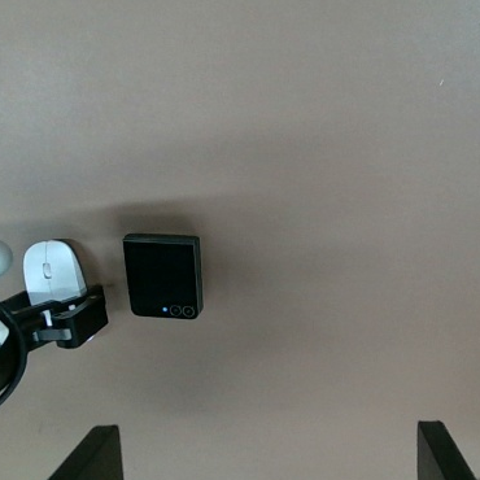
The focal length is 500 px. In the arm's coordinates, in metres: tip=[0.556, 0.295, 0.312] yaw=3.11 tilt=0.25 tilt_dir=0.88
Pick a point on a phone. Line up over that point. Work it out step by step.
Phone: pixel (160, 274)
Going straight down, the gripper lands at: (339, 209)
Gap right in the picture ~ -0.172 m
Gap up in the picture ~ -0.063 m
Picture right, in the arm's axes = (cos(yaw), sin(yaw)) = (cos(3.11), sin(3.11)) = (-1.000, 0.032)
Picture up, in the arm's axes = (-sin(yaw), cos(yaw)) = (-0.032, -1.000)
Move = gap right * picture right + gap up * picture up = -0.172 * (-1.000, 0.032) + (-0.063) * (-0.032, -1.000) = (0.174, 0.057) m
Goal = tip + move = (0.556, 0.295) + (0.174, 0.057) = (0.730, 0.352) m
Distance to move = sqrt(0.174**2 + 0.057**2) = 0.183 m
Lined up already (within 0.02 m)? 0.183 >= 0.02, so no
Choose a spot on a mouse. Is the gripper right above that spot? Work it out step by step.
Mouse: pixel (51, 267)
Going straight down, the gripper lands at: (339, 209)
Gap right in the picture ~ -0.282 m
Gap up in the picture ~ -0.058 m
Picture right, in the arm's axes = (cos(yaw), sin(yaw)) = (cos(3.11), sin(3.11)) = (-1.000, 0.032)
Picture up, in the arm's axes = (-sin(yaw), cos(yaw)) = (-0.032, -1.000)
Move = gap right * picture right + gap up * picture up = -0.282 * (-1.000, 0.032) + (-0.058) * (-0.032, -1.000) = (0.284, 0.049) m
Goal = tip + move = (0.556, 0.295) + (0.284, 0.049) = (0.840, 0.344) m
Distance to move = sqrt(0.284**2 + 0.049**2) = 0.288 m
Lined up (within 0.02 m)? 0.288 >= 0.02, so no
